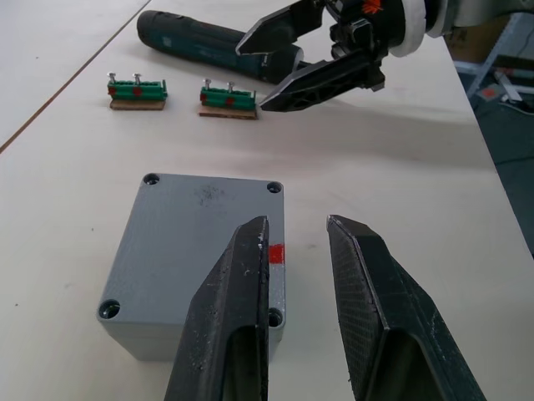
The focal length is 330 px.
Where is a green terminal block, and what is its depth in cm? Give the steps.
Position in the image: (232, 99)
Edges: (200, 91), (254, 99)
Size in pixels = √((254 - 200)² + (99 - 91)²) = 55 px
True size ≈ 4.6 cm
Depth = focal length · true size / size in pixels = 330 · 4.6 / 55 = 27.6 cm
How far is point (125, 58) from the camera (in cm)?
32.4
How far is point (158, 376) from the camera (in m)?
0.153
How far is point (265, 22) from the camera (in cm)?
25.3
